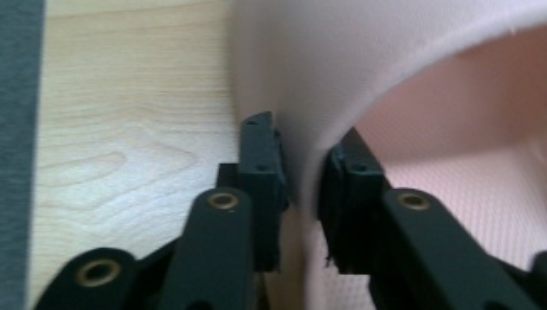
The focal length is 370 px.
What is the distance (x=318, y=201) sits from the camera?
0.298 feet

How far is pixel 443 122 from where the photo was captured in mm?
153

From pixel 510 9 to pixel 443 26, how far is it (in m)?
0.012

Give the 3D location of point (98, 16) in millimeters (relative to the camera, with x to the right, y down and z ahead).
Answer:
(-71, -56, 142)

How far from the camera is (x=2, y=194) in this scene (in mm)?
709

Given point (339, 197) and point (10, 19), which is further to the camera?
point (10, 19)

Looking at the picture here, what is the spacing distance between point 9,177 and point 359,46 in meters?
0.850

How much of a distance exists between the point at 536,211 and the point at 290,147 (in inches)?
4.16

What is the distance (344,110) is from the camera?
0.271 feet

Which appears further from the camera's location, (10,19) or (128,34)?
(10,19)

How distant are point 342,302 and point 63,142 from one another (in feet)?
0.352

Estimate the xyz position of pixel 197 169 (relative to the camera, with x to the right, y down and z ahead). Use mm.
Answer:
(-27, 5, 131)

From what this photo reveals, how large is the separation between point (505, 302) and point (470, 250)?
1.0 centimetres

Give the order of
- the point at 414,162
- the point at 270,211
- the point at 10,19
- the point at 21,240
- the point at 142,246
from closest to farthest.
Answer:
the point at 270,211
the point at 142,246
the point at 414,162
the point at 21,240
the point at 10,19

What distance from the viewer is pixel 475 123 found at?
0.154 m

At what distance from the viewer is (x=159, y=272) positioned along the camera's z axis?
67 millimetres

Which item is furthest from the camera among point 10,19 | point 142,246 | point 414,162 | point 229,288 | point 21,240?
point 10,19

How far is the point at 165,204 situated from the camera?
0.412ft

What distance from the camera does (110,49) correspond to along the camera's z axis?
13.8 centimetres

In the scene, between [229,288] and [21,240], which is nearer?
[229,288]

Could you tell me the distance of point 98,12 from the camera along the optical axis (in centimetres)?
14.2

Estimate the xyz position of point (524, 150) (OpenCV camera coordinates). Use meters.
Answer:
(0.101, -0.002, 0.150)

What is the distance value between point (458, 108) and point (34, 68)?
90.3cm
